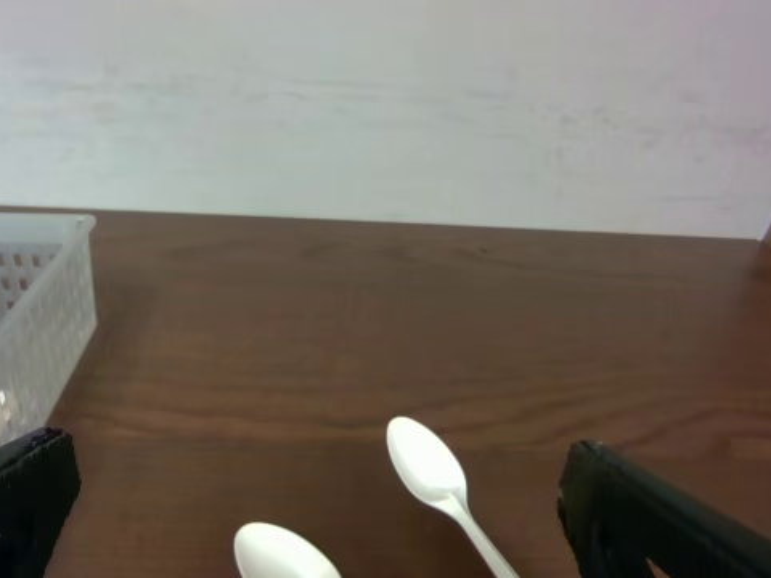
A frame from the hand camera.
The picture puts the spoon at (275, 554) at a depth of 25.6 cm.
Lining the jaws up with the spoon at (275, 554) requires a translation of 2.0 cm to the left and 15.5 cm down.
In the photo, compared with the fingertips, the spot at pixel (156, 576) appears lower.
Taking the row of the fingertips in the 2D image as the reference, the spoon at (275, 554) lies below it.
